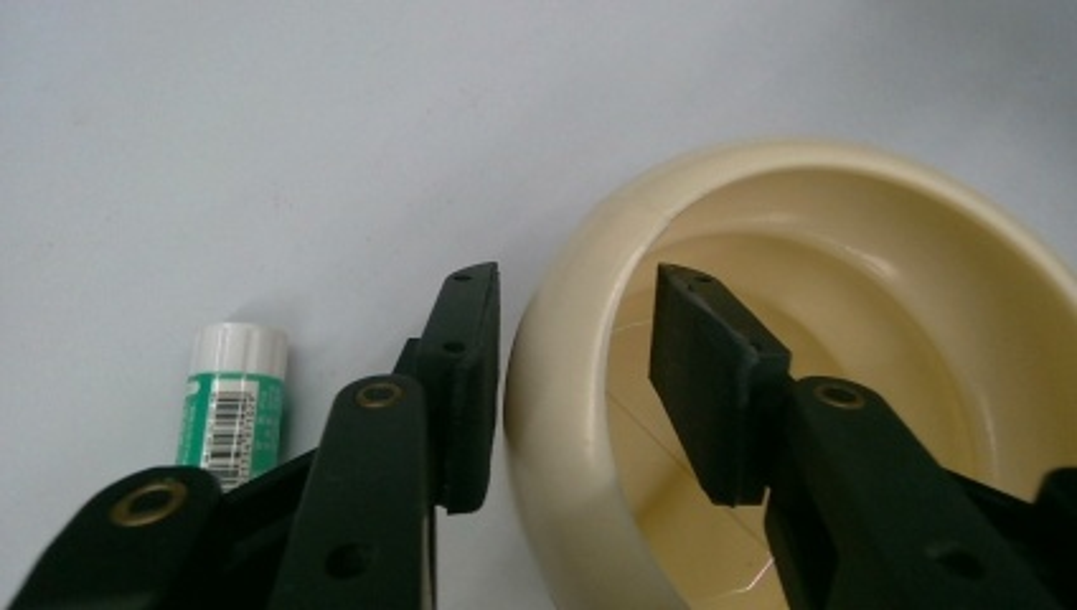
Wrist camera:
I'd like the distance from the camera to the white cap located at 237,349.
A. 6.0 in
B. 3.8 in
A.
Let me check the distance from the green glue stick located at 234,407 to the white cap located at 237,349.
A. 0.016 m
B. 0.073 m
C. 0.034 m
A.
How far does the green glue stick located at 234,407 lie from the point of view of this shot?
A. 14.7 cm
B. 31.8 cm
A.
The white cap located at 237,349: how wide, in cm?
1.4 cm.
